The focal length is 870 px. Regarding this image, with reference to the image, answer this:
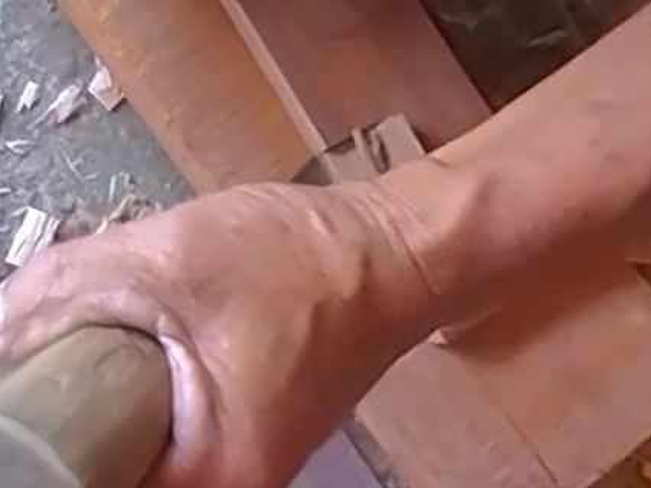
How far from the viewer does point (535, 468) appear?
48.8 cm

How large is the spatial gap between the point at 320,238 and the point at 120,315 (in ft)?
0.179

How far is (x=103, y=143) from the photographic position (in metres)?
0.514

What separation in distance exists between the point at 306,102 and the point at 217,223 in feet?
0.831

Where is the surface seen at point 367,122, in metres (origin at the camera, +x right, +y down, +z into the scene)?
(0.018, -0.064, 0.465)

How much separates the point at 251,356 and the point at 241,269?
2.1 centimetres

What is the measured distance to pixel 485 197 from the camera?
239mm

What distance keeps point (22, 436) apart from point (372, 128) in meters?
0.316

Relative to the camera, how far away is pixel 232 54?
0.464 metres

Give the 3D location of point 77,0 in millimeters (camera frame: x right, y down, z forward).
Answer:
(-134, -133, 453)

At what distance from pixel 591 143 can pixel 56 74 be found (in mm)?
357

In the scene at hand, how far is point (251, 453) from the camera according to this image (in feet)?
0.703

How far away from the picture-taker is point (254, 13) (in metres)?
0.453

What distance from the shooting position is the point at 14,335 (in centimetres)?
21.1

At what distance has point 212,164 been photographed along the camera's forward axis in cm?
46.1

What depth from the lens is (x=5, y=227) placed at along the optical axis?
1.620ft

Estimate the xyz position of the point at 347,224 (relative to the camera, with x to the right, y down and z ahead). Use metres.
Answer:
(0.004, -0.006, 0.235)
